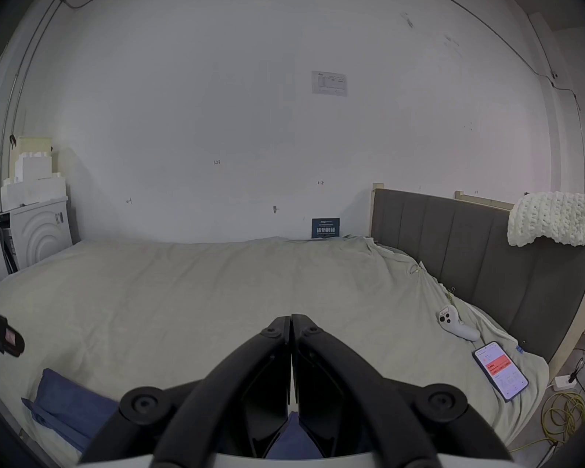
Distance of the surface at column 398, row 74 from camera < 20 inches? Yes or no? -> no
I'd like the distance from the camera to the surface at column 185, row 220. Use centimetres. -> 116.8 centimetres
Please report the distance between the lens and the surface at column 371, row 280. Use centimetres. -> 67.1 centimetres
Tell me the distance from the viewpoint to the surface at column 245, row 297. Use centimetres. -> 60.0 centimetres
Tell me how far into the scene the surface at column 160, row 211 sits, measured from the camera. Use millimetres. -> 1133 millimetres
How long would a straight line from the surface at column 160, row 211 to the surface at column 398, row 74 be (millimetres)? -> 1838 millimetres
